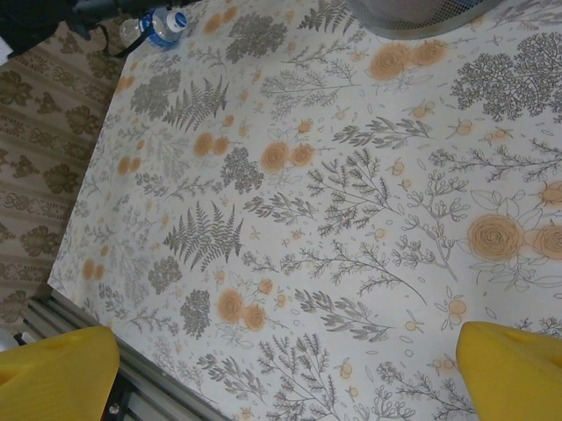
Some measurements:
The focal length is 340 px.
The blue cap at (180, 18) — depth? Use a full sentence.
The blue cap at (180, 18) sits 604 mm from the camera.
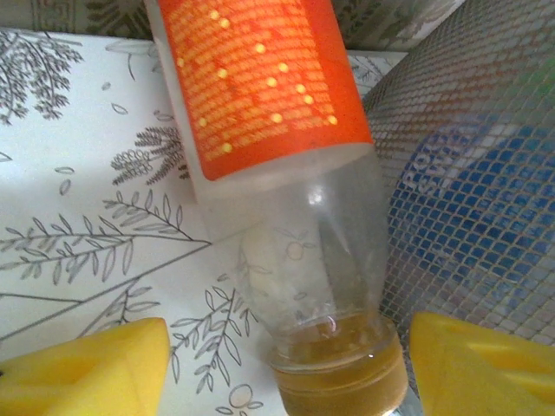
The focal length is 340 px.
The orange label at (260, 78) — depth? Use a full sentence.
The orange label at (260, 78) sits 86 mm from the camera.
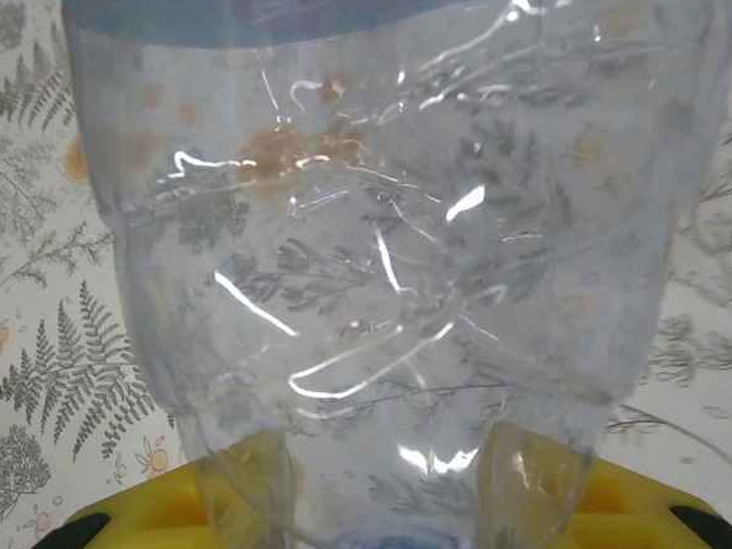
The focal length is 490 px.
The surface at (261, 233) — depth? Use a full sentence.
The surface at (261, 233) sits 258 mm from the camera.
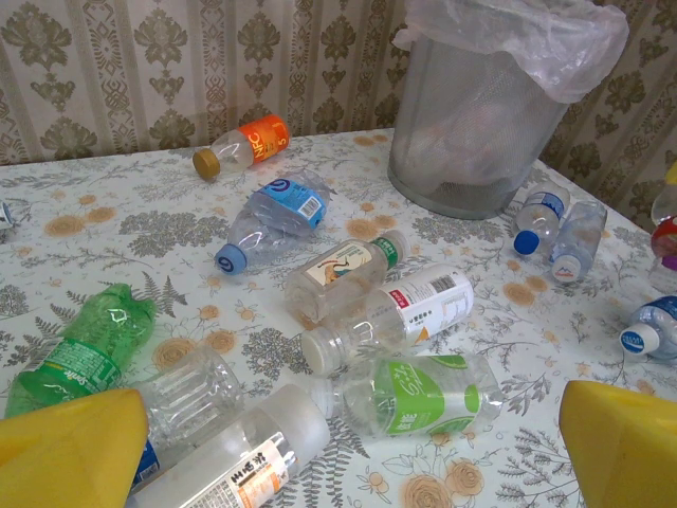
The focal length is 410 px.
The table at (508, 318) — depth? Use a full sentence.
The table at (508, 318) sits 489 mm from the camera.
